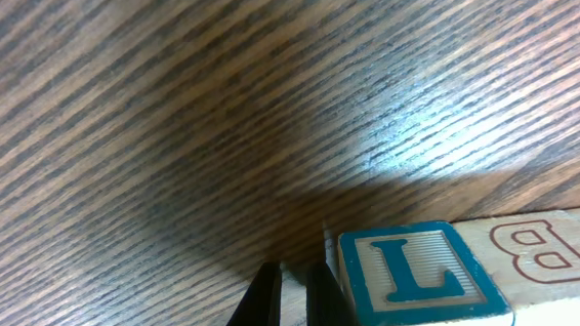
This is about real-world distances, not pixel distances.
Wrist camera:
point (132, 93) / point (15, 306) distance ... 3.2 in
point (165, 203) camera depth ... 3.3 in
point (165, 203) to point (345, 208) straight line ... 1.8 in
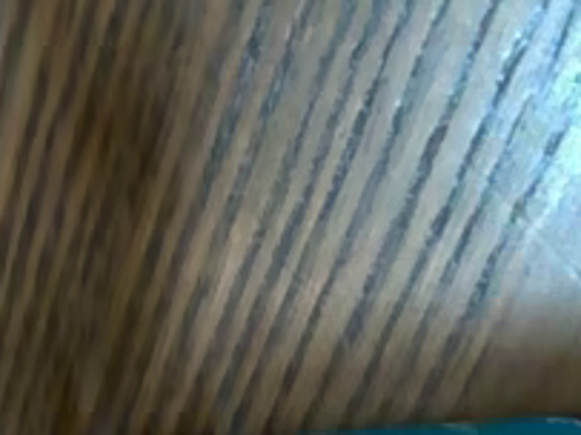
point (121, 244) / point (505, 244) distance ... 1.3 in
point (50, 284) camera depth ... 3.3 in
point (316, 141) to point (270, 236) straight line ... 0.4 in
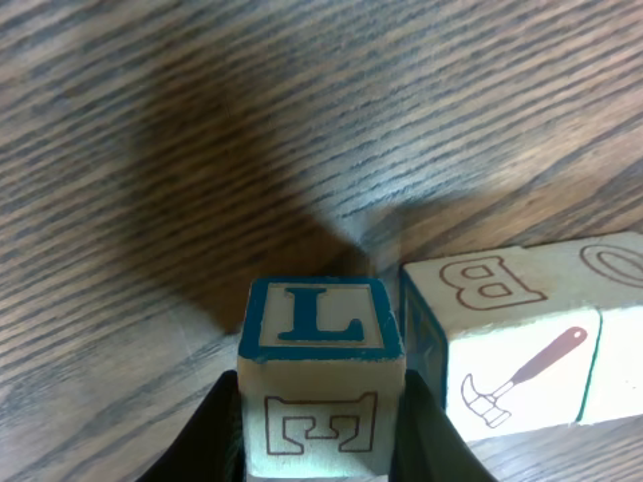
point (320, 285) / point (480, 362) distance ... 1.4 in
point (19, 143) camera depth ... 3.2 in
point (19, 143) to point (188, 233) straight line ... 1.4 in
